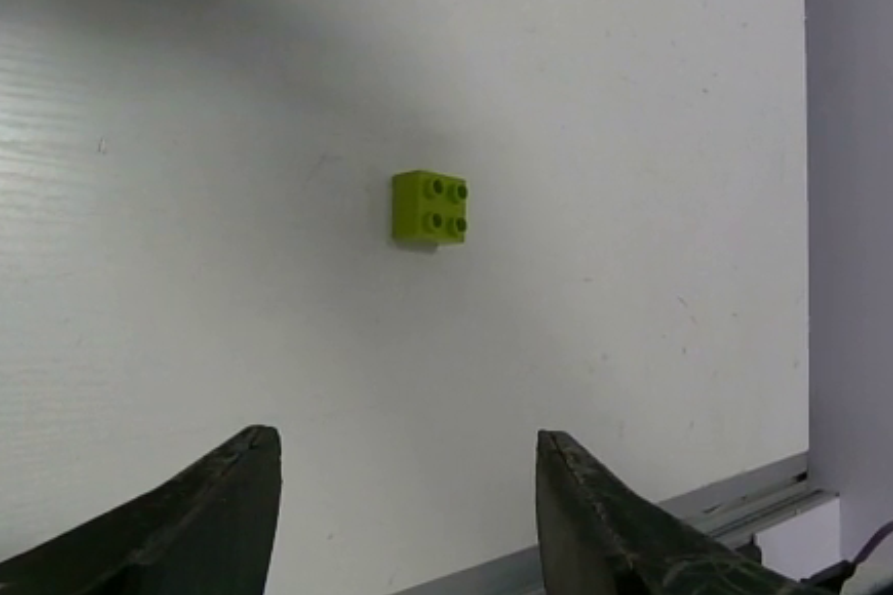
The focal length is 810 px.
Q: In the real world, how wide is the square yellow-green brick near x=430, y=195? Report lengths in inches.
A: About 1.4 in, judging by the image.
